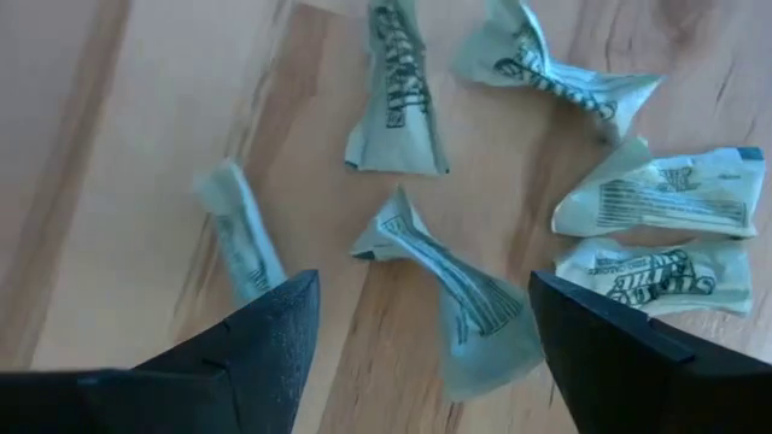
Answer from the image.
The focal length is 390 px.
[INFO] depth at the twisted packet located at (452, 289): 100 mm
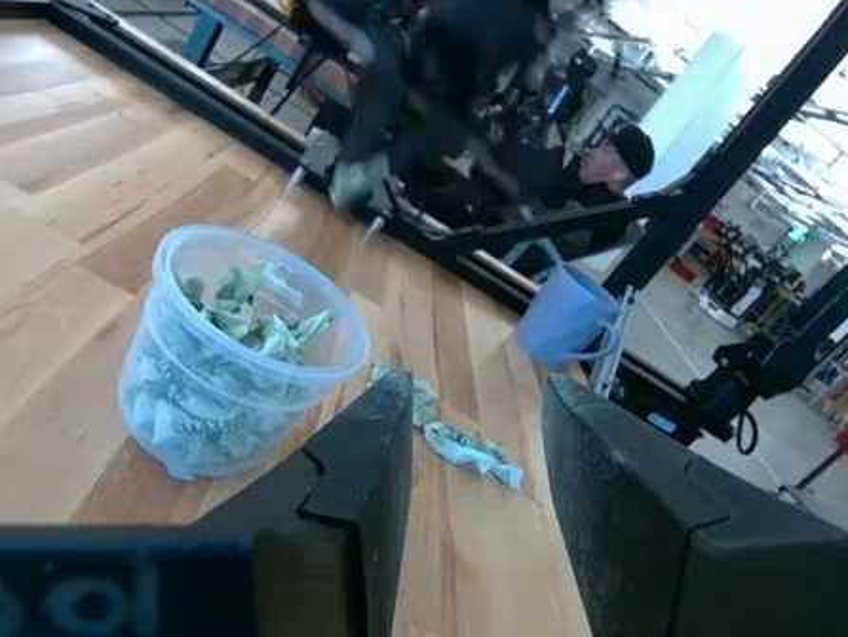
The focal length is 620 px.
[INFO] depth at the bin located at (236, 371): 248 mm
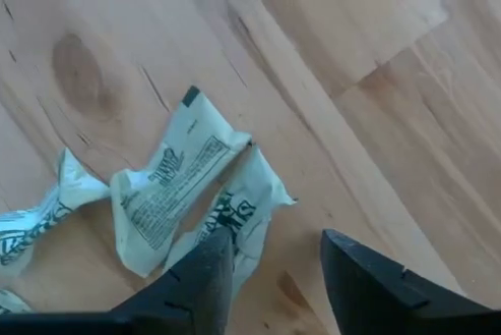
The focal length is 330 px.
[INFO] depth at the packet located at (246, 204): 110 mm
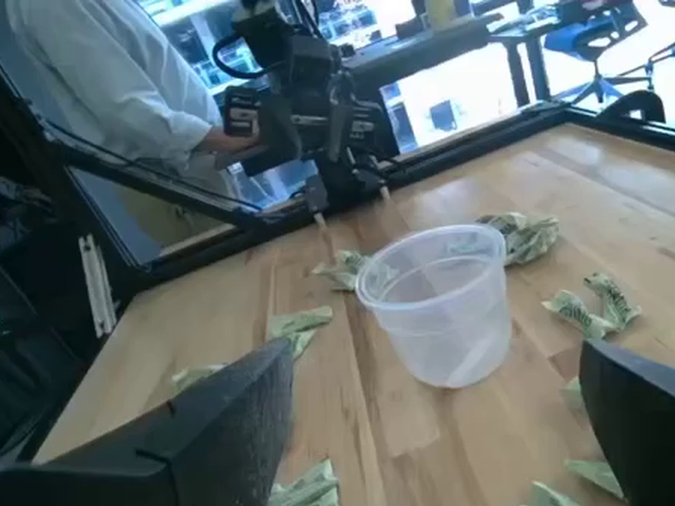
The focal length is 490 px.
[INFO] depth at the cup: 293 mm
